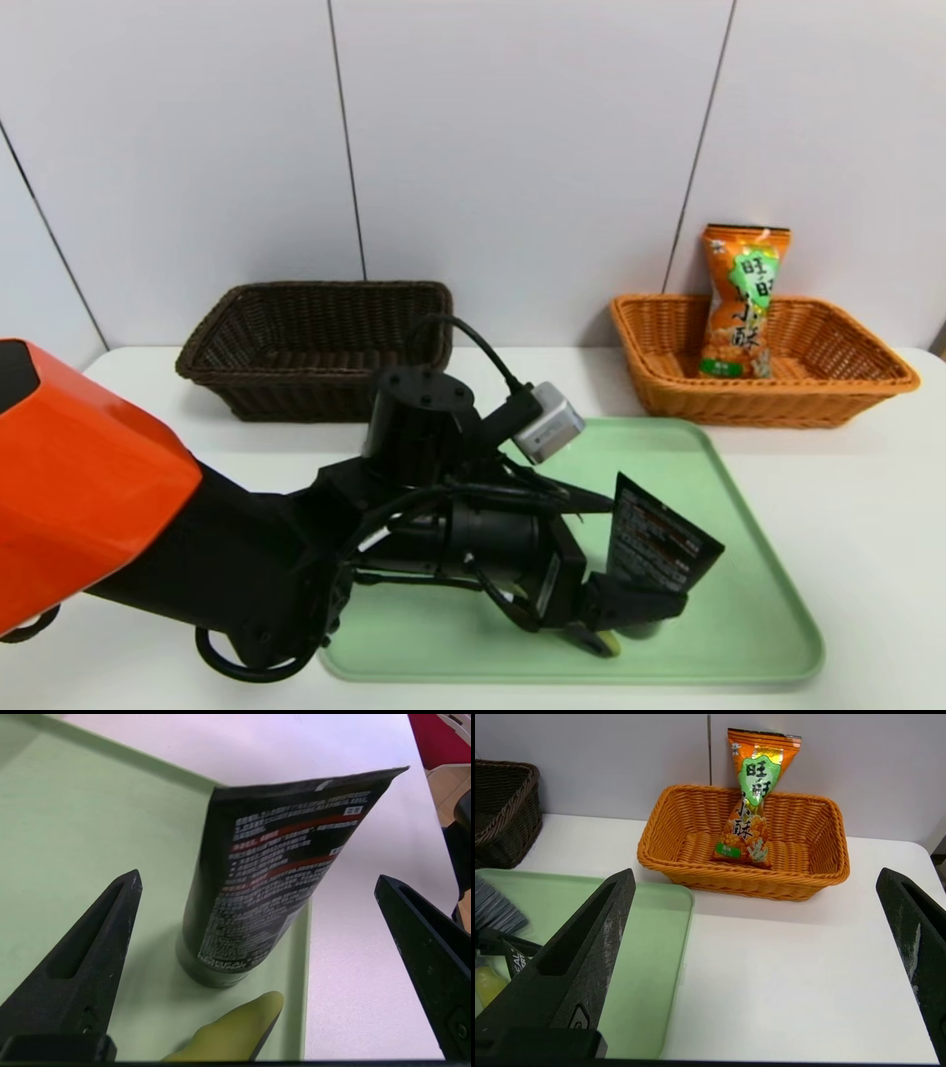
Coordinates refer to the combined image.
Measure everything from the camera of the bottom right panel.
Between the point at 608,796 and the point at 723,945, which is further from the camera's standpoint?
the point at 608,796

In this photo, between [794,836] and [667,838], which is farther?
[794,836]

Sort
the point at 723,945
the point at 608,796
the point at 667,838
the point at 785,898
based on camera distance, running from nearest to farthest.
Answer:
the point at 723,945 < the point at 785,898 < the point at 667,838 < the point at 608,796

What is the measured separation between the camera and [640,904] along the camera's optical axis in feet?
1.632

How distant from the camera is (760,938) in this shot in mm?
455

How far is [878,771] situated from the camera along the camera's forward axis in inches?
19.20

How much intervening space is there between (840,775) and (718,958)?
0.348 m

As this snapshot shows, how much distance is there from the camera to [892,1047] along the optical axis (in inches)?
14.02

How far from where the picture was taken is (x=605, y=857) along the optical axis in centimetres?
57.0

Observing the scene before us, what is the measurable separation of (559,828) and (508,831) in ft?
0.406

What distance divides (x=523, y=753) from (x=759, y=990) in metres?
0.547

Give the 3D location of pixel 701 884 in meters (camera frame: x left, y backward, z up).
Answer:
(0.012, -0.492, 0.009)

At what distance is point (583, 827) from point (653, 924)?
0.279 m

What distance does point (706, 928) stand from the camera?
1.539 feet

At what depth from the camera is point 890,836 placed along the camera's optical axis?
0.578m

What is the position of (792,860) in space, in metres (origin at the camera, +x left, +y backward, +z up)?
(-0.141, -0.537, 0.051)

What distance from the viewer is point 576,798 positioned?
24.27 inches
